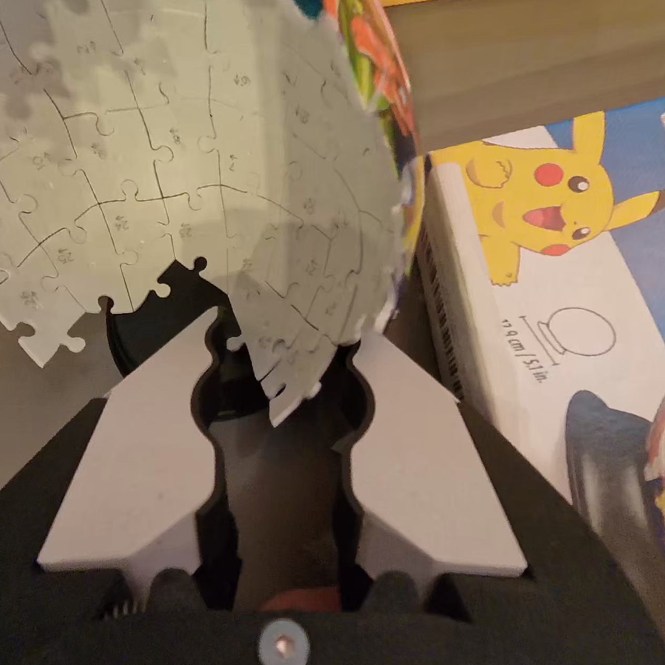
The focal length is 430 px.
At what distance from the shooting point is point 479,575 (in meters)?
0.063

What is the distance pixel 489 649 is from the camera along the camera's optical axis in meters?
0.050

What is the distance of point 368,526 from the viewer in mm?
69

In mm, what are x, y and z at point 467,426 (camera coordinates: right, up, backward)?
(27, -20, -90)

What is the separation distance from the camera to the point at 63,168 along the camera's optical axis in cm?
12.3

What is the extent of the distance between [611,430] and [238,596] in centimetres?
12.0

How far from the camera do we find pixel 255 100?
0.374 feet

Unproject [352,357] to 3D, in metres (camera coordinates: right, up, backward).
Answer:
(0.004, -0.007, -0.109)

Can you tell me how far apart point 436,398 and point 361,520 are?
37 millimetres

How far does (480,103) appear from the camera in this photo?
0.183 meters

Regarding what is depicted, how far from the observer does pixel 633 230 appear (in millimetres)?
113

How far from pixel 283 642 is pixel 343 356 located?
8.5 cm

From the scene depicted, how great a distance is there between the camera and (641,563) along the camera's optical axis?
93 millimetres

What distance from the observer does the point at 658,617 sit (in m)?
0.090

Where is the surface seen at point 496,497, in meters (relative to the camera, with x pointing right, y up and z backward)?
(0.027, -0.029, -0.075)
